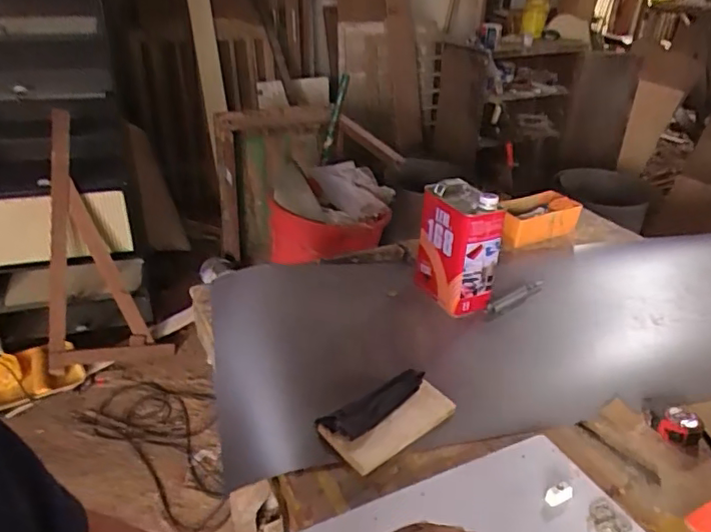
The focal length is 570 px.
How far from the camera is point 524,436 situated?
0.921 meters

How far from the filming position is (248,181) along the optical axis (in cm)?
290.4

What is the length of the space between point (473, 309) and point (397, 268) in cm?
26.8

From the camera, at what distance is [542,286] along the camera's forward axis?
1.383 m

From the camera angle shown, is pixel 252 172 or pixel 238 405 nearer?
pixel 238 405

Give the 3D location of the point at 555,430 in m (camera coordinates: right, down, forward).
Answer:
(0.334, 0.276, 0.948)

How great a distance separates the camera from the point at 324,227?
2.215m

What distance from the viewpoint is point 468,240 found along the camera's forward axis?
3.795 feet

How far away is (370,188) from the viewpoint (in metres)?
2.565

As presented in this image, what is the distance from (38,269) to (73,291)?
210 millimetres

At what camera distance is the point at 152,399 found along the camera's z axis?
91.66 inches

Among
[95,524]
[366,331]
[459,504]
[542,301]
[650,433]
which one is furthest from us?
[542,301]

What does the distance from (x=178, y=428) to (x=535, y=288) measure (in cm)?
145.3

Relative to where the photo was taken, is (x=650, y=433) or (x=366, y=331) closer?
(x=650, y=433)

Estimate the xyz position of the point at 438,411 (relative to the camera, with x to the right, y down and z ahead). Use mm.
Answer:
(138, 244, 948)

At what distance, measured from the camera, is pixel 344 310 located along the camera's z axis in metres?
1.179

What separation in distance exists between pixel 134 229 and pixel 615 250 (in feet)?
6.189

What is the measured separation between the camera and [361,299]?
1.215 meters

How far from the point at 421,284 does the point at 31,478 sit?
104.1 cm

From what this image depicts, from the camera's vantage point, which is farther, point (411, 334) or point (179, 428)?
point (179, 428)

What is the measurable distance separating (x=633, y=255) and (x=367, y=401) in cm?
107.9

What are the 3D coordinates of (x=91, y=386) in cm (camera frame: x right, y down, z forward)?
(-109.8, 50.2, 235.8)

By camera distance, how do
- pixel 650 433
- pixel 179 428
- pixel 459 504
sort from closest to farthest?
pixel 459 504, pixel 650 433, pixel 179 428
